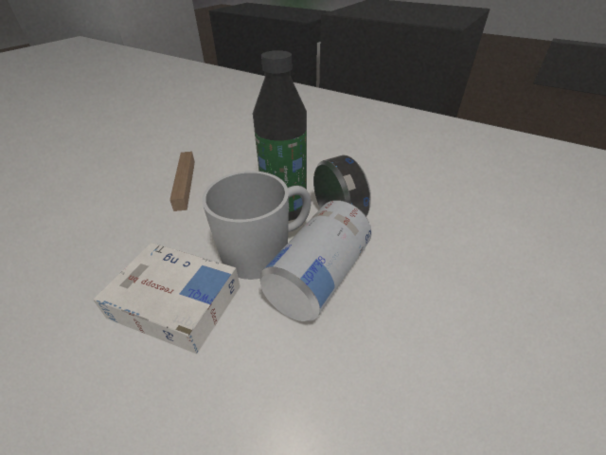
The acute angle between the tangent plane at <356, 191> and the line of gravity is 35 deg.
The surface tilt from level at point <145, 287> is 0 deg.
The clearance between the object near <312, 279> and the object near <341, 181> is 0.5 centimetres.
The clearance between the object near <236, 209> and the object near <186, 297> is 0.9 centimetres.
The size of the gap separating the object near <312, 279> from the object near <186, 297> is 3.0 centimetres.
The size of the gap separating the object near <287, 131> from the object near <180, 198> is 10.3 centimetres.
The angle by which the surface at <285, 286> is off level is 90 deg.
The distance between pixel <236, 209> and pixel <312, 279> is 14.8 centimetres.
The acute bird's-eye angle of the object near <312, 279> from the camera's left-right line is 58 deg.
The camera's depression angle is 42 deg.
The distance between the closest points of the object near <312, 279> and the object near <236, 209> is 0.8 centimetres.
